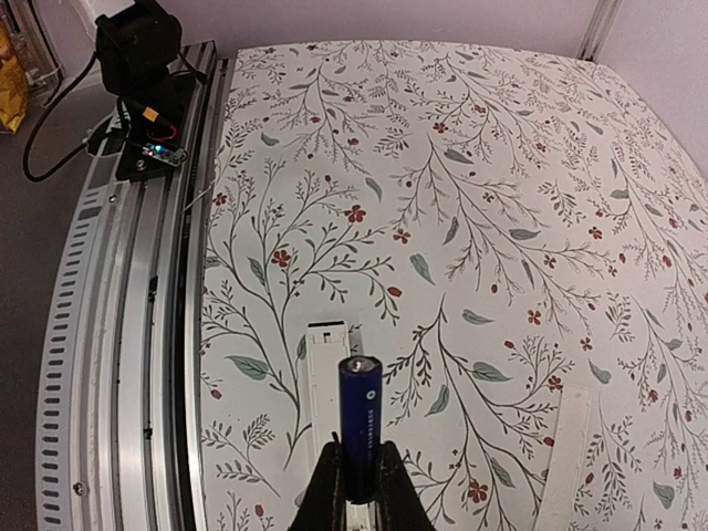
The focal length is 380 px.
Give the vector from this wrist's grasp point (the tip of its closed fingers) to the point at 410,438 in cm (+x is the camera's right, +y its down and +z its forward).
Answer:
(3.6, 6.7, 14.3)

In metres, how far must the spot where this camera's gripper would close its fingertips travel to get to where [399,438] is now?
0.160

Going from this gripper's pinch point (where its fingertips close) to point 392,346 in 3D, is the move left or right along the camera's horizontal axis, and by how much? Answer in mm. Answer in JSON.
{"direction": "right", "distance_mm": 25}

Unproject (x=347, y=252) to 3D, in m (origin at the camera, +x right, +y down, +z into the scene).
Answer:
(-0.006, -0.008, 0.312)

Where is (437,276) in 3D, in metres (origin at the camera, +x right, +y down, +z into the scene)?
(0.067, 0.011, 0.303)

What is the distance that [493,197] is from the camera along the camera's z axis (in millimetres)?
352

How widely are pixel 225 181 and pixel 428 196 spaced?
0.647 feet

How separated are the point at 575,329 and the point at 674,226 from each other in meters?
0.243

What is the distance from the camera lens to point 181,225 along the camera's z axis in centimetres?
32.4

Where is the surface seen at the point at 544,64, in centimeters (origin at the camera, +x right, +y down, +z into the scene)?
(32.1, -33.6, 52.5)

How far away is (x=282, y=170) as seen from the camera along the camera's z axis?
0.359 metres

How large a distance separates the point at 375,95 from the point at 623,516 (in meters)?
0.502

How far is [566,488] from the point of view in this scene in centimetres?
21.3

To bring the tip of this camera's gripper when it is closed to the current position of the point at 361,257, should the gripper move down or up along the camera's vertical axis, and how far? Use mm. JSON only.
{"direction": "up", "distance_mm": 57}

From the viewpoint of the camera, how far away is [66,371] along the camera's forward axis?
240 millimetres

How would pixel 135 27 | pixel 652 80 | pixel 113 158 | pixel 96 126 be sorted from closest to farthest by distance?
pixel 135 27 → pixel 113 158 → pixel 96 126 → pixel 652 80

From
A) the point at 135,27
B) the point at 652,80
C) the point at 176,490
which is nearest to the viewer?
the point at 176,490

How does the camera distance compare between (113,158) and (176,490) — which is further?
(113,158)

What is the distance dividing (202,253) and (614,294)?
37.9 cm

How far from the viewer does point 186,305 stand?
11.14 inches

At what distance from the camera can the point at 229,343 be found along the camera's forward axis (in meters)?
0.267

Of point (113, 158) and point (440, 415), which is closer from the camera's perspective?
point (440, 415)

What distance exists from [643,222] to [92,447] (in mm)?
580

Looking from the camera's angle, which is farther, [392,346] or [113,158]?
[113,158]

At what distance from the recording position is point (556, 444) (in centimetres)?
23.1

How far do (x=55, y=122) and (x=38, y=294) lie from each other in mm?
310

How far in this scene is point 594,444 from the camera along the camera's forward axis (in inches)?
9.02
